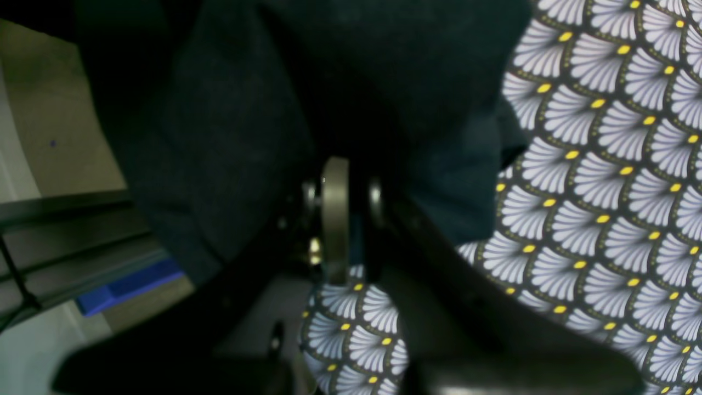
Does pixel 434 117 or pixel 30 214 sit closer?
pixel 434 117

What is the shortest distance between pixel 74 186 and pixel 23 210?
1.24 m

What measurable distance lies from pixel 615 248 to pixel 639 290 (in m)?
0.03

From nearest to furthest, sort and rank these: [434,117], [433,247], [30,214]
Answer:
1. [433,247]
2. [434,117]
3. [30,214]

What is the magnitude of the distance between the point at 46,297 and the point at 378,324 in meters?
0.20

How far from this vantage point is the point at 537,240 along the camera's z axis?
6.47 inches

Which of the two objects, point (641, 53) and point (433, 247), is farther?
point (641, 53)

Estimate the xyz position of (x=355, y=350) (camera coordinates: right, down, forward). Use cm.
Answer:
(0.3, 9.6, 18.9)

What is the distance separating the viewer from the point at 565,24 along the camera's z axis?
14.6 cm

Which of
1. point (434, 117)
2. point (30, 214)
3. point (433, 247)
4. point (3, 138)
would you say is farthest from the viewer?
point (3, 138)

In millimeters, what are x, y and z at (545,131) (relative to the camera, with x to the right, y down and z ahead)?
(101, -34, 156)

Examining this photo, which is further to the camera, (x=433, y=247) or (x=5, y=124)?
(x=5, y=124)

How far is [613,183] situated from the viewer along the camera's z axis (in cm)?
15.5

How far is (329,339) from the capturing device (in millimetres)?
190

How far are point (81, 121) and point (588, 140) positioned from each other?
1438mm

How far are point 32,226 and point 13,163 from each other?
1393 millimetres

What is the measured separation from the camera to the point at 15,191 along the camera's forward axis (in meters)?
1.07

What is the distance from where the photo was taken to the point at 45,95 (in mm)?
1067

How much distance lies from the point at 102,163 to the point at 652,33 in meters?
1.39

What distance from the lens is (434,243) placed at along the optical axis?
0.236ft

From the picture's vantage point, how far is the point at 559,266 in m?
0.16

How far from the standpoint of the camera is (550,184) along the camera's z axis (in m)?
0.16

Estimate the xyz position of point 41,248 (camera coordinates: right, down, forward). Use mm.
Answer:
(-187, 30, 179)
